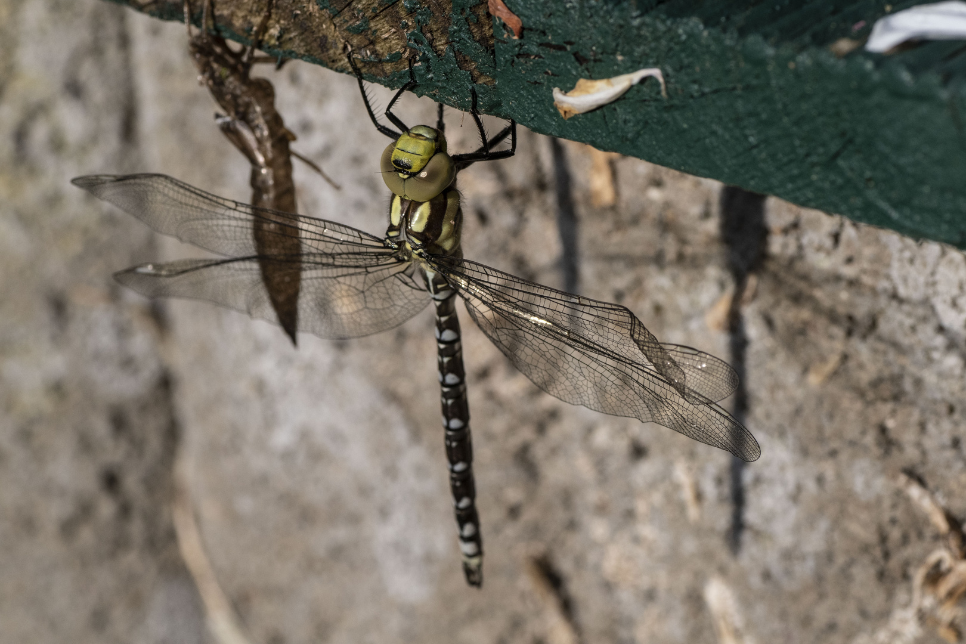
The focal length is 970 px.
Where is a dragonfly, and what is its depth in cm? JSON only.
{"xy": [415, 281], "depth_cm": 14.5}
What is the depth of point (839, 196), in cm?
8.8
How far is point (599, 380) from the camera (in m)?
0.127
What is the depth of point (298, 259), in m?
0.141
